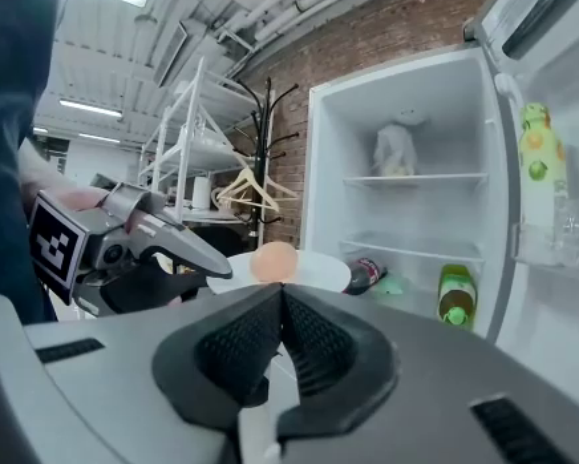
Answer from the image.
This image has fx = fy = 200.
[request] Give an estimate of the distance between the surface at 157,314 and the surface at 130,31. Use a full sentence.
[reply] A string stretched from the surface at 157,314 to the surface at 130,31 would measure 2941 millimeters.
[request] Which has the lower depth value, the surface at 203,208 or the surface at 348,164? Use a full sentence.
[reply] For the surface at 203,208 versus the surface at 348,164, closer to the camera is the surface at 348,164.
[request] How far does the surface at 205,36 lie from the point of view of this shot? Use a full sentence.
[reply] The distance between the camera and the surface at 205,36 comes out to 1231 millimeters.
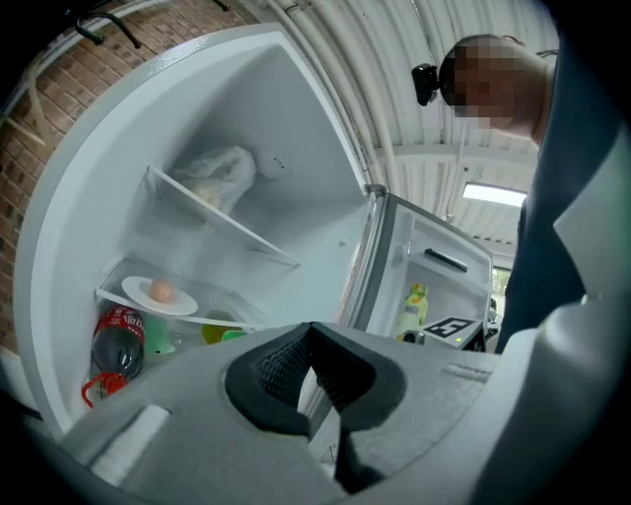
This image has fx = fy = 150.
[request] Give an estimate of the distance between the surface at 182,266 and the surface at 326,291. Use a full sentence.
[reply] A string stretched from the surface at 182,266 to the surface at 326,291 would measure 473 millimeters.
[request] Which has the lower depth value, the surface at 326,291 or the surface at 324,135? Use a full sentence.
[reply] For the surface at 326,291 versus the surface at 324,135, closer to the camera is the surface at 324,135.
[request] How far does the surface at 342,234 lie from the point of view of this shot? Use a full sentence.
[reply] The distance between the camera and the surface at 342,234 comes out to 415 millimeters.
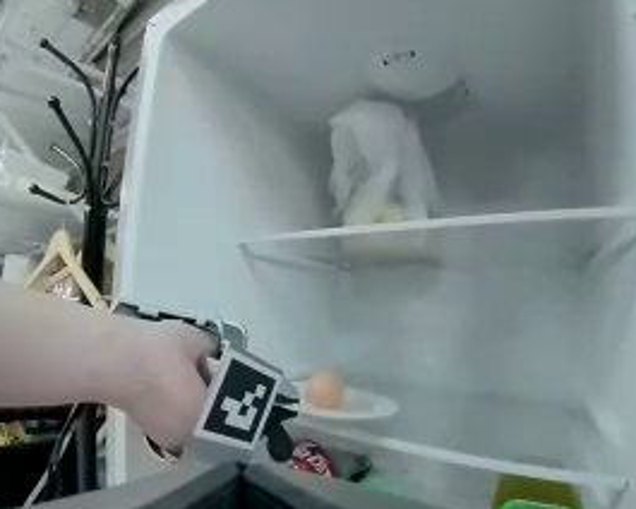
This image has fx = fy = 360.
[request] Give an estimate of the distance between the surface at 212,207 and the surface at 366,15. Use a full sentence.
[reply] A string stretched from the surface at 212,207 to the surface at 366,15 would measure 269 millimeters.
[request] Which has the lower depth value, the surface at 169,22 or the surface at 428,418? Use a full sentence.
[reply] For the surface at 169,22 versus the surface at 428,418, closer to the camera is the surface at 169,22.
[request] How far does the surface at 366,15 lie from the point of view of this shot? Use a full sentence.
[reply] The distance between the camera and the surface at 366,15 comes out to 348 millimeters.
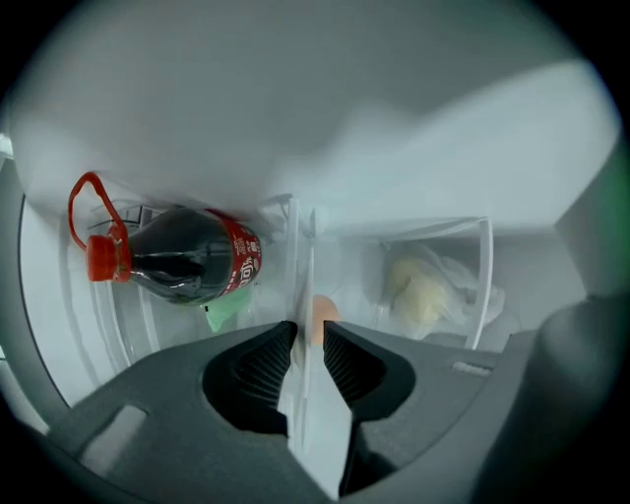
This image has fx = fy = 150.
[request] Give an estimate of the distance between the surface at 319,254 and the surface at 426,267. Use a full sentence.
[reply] A string stretched from the surface at 319,254 to the surface at 426,267 would measure 250 millimeters.
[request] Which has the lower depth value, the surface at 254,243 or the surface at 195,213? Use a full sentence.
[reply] For the surface at 254,243 versus the surface at 195,213, closer to the camera is the surface at 195,213.
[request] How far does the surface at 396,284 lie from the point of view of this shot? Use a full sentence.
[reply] The distance between the camera and the surface at 396,284 comes out to 313 millimeters.
